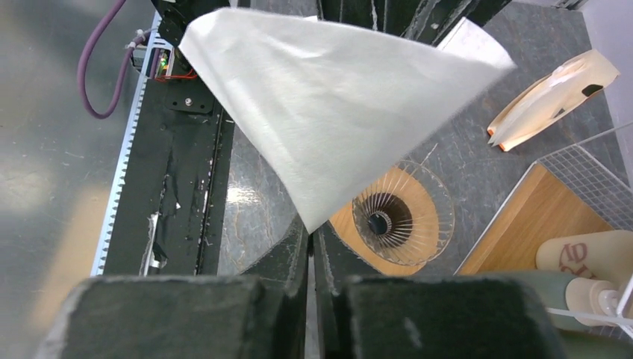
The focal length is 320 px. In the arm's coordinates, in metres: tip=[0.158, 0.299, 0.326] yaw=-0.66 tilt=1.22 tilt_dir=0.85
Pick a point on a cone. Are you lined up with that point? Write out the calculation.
Cone: pixel (336, 97)
Spot straight below the gripper: (310, 218)
Offset right in the picture ≈ -0.004 m
Offset up in the picture ≈ 0.016 m
Picture right, in the arm's axes = (cos(yaw), sin(yaw)) = (cos(-0.66), sin(-0.66)) = (0.790, -0.613)
Picture up, in the arm's axes = (-sin(yaw), cos(yaw)) = (0.613, 0.790)
Move = offset right × picture right + offset up × picture up = -0.004 × (0.790, -0.613) + 0.016 × (0.613, 0.790) = (0.007, 0.015) m
Goal = tip + move = (0.158, 0.299) + (0.007, 0.015) = (0.165, 0.314) m
Length of the move = √(0.007² + 0.015²) = 0.017 m
Lined up (within 0.02 m)? 0.017 < 0.02, so yes
